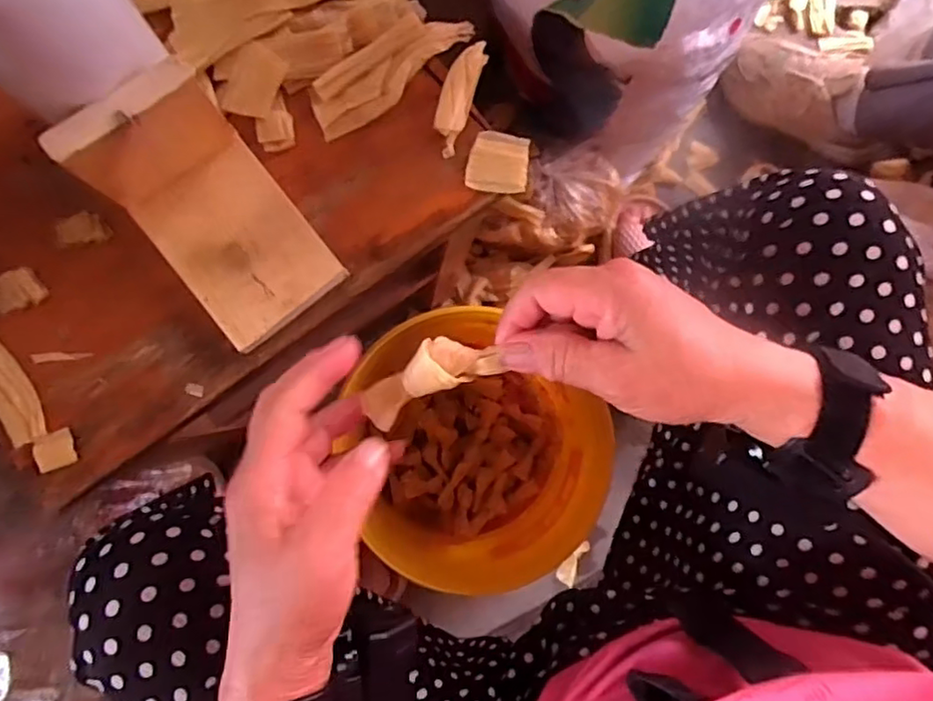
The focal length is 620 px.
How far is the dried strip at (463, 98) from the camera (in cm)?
38.7
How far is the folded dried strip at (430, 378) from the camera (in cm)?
30.0
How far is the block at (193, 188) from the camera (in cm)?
33.7
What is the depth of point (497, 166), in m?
0.384
